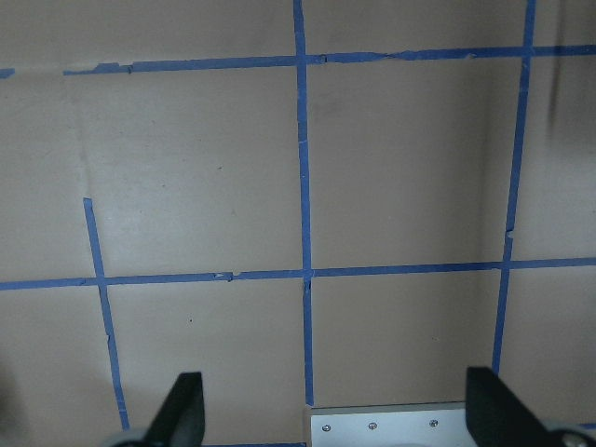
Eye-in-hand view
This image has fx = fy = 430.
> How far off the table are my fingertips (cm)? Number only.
34.2
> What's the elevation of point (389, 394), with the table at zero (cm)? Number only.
0.0
